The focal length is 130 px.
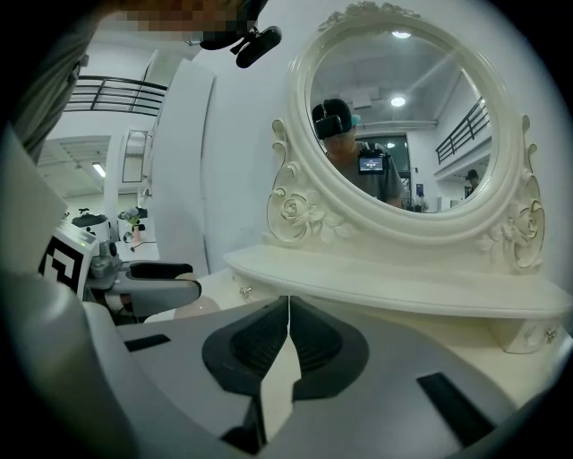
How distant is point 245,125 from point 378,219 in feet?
1.68

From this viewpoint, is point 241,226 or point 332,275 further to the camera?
point 241,226

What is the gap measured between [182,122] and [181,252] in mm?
670

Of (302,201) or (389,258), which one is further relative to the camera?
(302,201)

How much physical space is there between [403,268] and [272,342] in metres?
0.24

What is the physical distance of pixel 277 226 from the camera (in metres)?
0.33

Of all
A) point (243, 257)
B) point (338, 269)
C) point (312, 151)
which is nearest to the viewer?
point (338, 269)

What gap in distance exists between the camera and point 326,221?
0.27 meters

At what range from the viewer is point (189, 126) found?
20.18 inches

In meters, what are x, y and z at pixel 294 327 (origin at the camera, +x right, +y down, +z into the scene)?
(0.005, 0.079, 0.095)

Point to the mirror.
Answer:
(411, 134)

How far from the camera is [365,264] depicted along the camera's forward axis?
0.757ft

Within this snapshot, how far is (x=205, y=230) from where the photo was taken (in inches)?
26.01

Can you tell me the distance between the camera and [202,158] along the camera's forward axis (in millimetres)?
601

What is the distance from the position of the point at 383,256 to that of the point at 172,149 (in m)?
0.89

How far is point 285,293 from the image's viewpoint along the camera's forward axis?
0.650ft

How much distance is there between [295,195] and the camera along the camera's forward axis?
0.28 m

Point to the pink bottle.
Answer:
[193, 308]

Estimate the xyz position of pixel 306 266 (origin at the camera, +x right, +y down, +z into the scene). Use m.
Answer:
(0.033, 0.065, 0.232)
